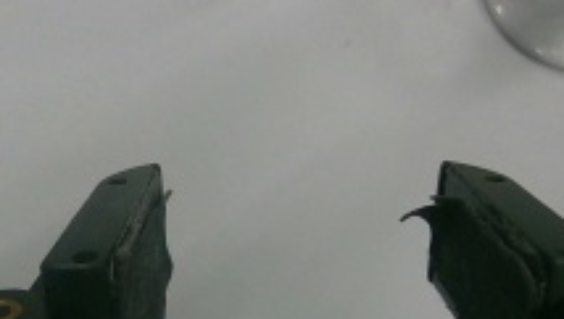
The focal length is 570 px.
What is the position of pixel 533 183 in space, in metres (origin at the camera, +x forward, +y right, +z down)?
(0.220, 0.095, 0.009)

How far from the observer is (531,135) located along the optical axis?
230 mm

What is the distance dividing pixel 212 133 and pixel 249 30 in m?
0.047

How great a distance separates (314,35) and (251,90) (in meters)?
0.037

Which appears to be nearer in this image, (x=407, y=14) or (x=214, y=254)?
(x=214, y=254)

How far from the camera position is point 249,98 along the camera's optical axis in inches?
8.23

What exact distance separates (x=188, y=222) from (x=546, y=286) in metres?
0.126

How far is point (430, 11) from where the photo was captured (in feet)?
0.806

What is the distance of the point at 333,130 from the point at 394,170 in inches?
1.03

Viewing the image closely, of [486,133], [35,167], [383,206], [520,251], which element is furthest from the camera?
[486,133]

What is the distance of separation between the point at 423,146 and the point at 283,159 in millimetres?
54

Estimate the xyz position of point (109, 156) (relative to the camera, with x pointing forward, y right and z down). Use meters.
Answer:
(0.188, -0.057, -0.001)

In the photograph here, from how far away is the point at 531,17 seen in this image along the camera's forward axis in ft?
0.839

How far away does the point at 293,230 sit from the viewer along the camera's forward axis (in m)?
0.191

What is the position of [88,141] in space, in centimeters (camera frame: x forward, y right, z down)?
(18.9, -6.4, -0.6)

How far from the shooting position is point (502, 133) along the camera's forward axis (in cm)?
22.7

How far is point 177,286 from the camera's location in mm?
175

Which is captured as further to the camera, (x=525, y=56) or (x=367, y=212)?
(x=525, y=56)

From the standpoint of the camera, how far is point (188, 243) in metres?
0.181

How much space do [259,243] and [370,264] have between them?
1.51 inches

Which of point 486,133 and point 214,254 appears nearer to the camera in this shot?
point 214,254

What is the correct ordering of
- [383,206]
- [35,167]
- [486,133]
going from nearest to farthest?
[35,167] → [383,206] → [486,133]

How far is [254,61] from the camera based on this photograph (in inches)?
8.52
